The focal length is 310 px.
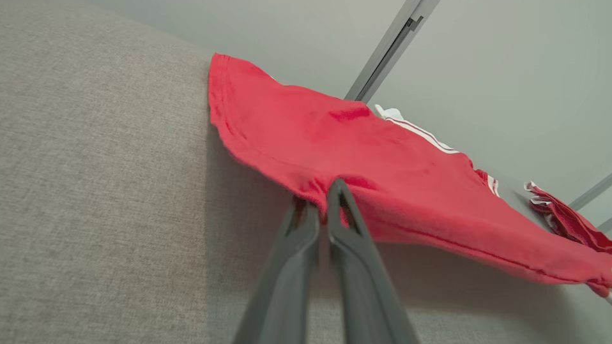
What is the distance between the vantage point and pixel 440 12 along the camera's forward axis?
621 mm

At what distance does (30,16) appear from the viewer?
273 mm

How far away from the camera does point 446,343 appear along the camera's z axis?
221mm

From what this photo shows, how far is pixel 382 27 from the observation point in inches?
24.79

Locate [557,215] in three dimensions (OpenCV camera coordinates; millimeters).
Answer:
(382, 68, 456)

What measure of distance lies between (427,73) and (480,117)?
219mm

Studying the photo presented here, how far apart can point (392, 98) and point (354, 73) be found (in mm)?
129

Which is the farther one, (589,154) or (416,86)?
(589,154)

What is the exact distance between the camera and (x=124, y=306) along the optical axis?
0.153m

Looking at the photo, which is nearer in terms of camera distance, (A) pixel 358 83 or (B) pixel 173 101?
(B) pixel 173 101

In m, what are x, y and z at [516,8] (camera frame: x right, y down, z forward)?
(0.456, -0.353, 0.618)

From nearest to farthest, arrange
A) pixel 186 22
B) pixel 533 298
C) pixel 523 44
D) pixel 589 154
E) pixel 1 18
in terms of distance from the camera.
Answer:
pixel 1 18 → pixel 533 298 → pixel 186 22 → pixel 523 44 → pixel 589 154

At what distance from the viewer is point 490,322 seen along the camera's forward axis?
254 millimetres

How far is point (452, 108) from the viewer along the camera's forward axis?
0.784 metres

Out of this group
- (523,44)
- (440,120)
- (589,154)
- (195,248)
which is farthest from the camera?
(589,154)

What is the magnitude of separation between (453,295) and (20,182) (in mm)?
293

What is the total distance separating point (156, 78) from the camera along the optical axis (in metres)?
0.284

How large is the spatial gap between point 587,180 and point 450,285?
111.4 centimetres

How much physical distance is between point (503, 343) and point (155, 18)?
2.248 feet

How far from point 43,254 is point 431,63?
74.4 centimetres

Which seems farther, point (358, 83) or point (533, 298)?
point (358, 83)

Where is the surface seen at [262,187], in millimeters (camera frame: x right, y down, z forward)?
(-32, 12, 239)

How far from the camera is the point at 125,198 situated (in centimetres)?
18.7
